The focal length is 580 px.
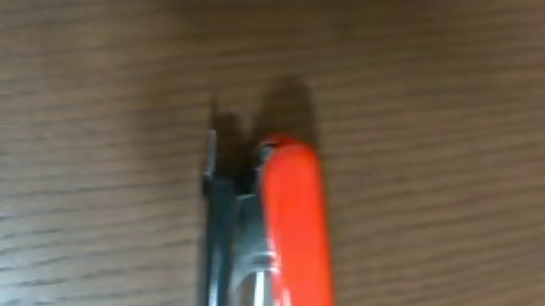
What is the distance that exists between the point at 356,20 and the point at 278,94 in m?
0.031

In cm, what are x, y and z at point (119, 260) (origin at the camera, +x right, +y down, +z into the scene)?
(-4.5, 3.1, 16.2)

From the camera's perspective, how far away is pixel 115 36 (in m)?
0.155

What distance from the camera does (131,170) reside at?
0.525 ft

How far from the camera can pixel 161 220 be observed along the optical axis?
0.164 metres

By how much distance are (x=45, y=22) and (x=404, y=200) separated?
0.116 m

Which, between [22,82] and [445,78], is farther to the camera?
[445,78]

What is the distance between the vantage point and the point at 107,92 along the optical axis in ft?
0.513

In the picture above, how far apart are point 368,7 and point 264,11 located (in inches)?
1.20

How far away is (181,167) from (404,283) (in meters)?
0.078

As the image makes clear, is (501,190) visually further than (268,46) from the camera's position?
Yes

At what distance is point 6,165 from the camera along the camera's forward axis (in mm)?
152

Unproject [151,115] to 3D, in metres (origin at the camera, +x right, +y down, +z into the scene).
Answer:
(-0.035, -0.011, 0.160)

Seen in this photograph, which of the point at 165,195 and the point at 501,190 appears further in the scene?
the point at 501,190

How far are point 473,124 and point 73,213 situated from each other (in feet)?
0.398

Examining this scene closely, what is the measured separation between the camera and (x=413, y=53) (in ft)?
0.574

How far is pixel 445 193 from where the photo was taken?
0.599 ft

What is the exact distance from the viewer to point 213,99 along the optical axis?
0.535 ft

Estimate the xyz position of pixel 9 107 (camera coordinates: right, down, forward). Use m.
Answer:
(-0.072, -0.013, 0.151)

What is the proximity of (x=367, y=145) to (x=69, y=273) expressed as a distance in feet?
0.311

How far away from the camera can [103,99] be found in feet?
0.513
